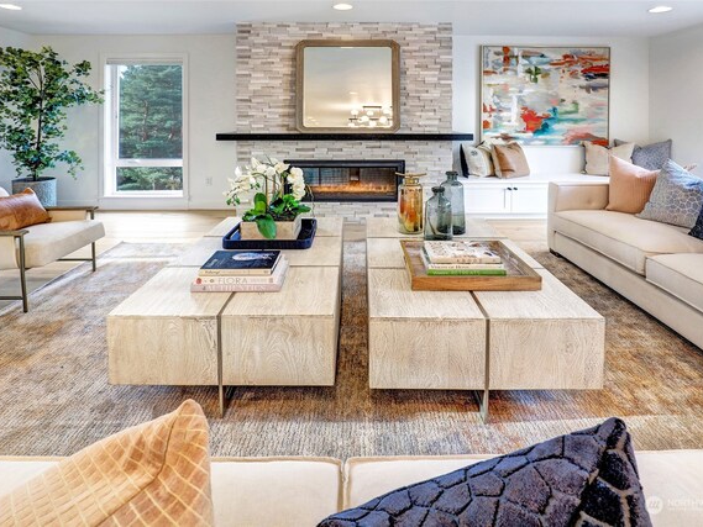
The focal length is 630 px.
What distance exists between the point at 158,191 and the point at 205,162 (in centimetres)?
81

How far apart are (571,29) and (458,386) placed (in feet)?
20.3

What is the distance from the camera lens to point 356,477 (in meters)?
0.93

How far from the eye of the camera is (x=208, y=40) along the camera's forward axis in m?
7.82

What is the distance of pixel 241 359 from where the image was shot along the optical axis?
7.39 ft

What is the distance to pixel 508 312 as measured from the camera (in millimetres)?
2273

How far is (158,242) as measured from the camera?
230 inches

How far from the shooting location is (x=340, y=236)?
12.2 feet

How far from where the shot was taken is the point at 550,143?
7941 millimetres

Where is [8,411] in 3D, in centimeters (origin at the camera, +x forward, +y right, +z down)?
(234, -128, 55)

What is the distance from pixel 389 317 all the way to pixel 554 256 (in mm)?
3327

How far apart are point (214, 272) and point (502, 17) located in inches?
203

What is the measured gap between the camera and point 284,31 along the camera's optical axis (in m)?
6.81

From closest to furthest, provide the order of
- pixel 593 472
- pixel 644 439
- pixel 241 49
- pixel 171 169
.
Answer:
pixel 593 472, pixel 644 439, pixel 241 49, pixel 171 169

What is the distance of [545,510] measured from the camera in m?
0.57

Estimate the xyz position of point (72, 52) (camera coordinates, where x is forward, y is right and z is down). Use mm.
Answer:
(7822, -3485, -2636)

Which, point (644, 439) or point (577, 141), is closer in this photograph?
point (644, 439)

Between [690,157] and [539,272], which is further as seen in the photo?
[690,157]

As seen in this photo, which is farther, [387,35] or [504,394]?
[387,35]

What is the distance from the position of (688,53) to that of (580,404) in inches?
244

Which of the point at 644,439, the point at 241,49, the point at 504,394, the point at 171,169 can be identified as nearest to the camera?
the point at 644,439

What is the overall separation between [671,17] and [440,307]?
5.72 meters

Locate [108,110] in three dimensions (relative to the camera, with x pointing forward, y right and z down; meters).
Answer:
(8.05, -3.12, -1.97)
